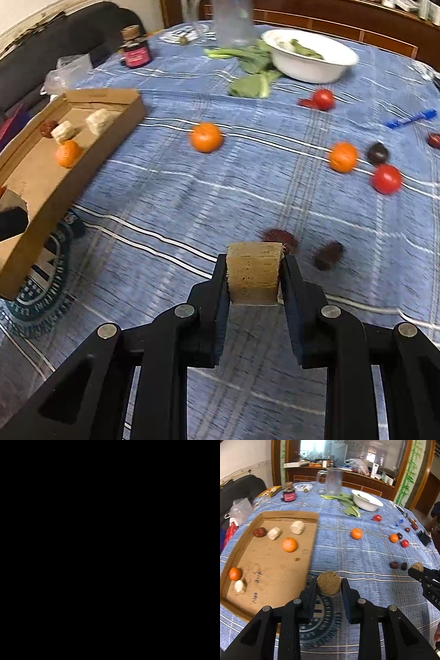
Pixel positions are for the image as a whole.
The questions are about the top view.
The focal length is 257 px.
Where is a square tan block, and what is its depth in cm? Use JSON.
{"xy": [253, 272], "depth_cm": 10.4}
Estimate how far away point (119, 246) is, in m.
0.201
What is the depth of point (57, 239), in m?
0.204
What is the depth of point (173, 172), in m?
0.253
